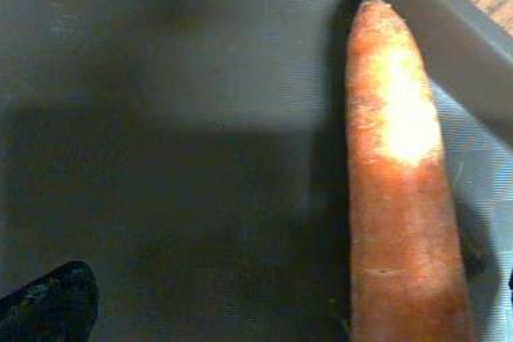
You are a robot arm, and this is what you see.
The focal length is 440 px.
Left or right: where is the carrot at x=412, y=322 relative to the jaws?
right
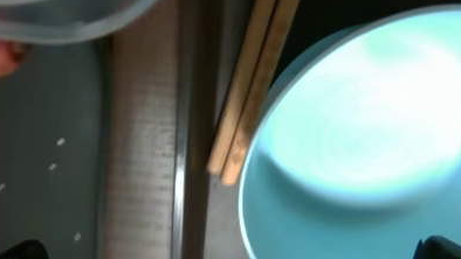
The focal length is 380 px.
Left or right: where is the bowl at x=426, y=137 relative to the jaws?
right
